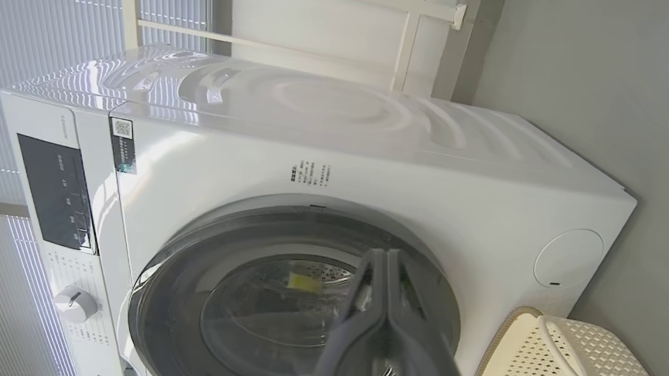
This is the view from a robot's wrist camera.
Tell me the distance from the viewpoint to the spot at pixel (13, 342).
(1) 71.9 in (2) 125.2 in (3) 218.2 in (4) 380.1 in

1

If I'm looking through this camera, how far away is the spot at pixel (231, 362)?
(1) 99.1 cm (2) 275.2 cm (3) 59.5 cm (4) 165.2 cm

3

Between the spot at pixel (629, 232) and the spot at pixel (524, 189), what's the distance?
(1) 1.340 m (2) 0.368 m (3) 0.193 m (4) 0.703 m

3

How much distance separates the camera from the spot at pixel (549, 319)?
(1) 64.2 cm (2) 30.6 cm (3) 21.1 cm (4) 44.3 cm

4

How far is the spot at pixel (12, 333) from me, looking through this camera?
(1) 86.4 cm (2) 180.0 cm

2

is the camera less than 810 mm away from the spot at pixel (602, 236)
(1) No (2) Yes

2

